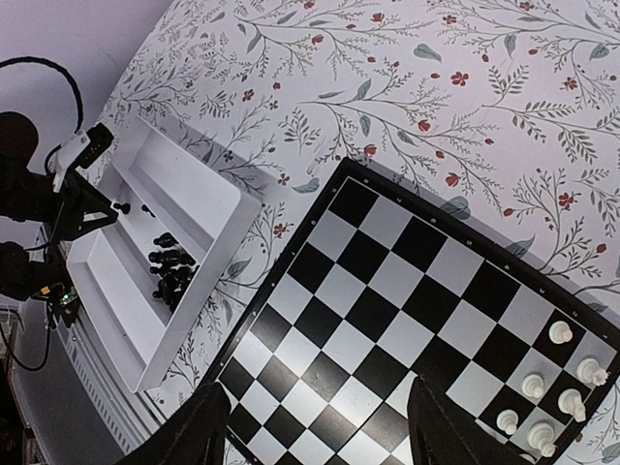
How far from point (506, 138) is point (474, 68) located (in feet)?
0.252

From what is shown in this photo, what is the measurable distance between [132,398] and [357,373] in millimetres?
320

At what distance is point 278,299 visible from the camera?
273 millimetres

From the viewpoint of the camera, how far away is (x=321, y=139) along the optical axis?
0.307m

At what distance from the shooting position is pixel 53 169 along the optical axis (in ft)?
1.013

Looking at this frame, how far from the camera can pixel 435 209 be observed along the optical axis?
9.21 inches

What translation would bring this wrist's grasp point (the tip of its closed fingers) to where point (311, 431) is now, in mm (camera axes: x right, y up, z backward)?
(-1, -112, -144)

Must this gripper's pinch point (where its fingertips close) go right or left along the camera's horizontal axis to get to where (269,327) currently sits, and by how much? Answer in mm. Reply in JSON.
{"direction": "left", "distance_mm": 37}

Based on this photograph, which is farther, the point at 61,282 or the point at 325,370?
the point at 61,282

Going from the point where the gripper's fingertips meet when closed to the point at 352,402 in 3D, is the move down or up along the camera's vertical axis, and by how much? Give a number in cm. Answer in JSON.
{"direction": "down", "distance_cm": 7.9}

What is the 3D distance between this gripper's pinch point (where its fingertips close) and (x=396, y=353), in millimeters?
149

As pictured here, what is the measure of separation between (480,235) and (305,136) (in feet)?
0.617

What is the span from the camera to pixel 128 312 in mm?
383

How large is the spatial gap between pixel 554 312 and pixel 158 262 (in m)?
0.389

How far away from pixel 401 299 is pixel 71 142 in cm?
39.1

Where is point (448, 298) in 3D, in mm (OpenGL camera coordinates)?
(96, -48, -217)

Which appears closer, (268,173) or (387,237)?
(387,237)

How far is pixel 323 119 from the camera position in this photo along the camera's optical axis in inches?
12.25

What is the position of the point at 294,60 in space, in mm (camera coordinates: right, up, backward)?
(-19, 194, -344)

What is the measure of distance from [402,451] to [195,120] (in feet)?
1.393

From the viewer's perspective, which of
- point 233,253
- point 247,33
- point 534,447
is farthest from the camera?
point 247,33

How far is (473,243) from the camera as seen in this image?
0.217m

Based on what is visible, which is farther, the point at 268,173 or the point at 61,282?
the point at 61,282

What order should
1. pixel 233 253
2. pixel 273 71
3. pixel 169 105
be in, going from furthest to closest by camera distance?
pixel 169 105
pixel 273 71
pixel 233 253

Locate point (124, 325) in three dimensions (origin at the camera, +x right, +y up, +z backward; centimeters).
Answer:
(-25.0, -12.8, -38.2)

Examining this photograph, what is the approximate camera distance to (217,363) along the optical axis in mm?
288

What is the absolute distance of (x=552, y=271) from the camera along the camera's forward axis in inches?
7.87
